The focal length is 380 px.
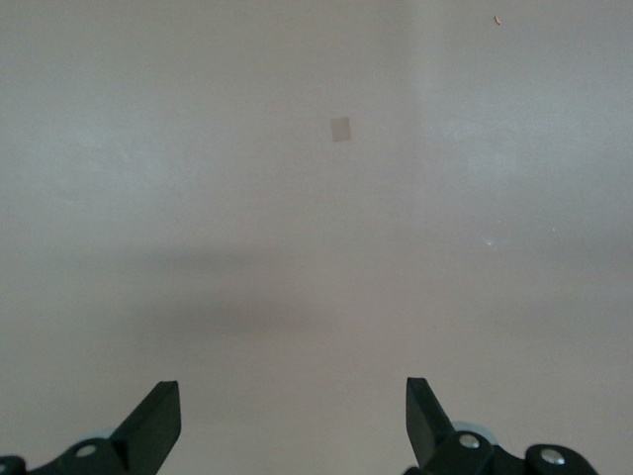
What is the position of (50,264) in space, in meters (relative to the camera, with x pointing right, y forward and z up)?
(-0.383, 0.542, -0.033)

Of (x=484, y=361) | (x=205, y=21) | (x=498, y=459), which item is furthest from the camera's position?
(x=484, y=361)

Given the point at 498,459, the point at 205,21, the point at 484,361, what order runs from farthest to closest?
the point at 484,361, the point at 205,21, the point at 498,459

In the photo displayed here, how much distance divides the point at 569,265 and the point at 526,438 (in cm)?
25.1

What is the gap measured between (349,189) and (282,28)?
0.22m

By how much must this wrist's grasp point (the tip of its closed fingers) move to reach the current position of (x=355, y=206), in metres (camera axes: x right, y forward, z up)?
(0.058, 0.341, 0.109)

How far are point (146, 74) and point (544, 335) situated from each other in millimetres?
633

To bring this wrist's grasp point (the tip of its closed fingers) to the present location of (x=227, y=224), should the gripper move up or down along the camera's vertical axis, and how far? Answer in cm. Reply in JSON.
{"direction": "up", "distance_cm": 8.6}

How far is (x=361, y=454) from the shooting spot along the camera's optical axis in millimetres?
553

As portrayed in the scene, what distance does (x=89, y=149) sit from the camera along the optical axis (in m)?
0.52

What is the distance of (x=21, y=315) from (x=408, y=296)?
1.833 feet

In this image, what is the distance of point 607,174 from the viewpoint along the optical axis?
48.0 cm

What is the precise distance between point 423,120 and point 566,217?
22.3cm

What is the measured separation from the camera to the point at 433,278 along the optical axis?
51.2cm

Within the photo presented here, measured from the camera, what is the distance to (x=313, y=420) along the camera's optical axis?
55.0 centimetres

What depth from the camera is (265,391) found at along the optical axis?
54.8 centimetres

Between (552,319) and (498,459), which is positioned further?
(552,319)

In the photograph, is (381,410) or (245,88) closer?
(245,88)

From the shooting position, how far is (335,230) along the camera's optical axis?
511 millimetres

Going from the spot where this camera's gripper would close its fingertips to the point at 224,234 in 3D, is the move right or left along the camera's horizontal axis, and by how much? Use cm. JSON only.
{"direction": "left", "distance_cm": 11.9}

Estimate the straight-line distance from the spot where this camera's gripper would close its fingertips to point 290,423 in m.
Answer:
0.44

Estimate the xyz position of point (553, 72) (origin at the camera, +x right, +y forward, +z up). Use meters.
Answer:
(0.288, 0.469, 0.209)

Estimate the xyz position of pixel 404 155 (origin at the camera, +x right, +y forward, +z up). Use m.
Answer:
(0.109, 0.493, 0.111)

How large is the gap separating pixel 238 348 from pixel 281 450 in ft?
0.55

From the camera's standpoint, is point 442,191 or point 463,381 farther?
point 463,381

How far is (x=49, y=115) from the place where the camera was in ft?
1.68

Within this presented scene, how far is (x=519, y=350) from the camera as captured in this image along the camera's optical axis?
51.8cm
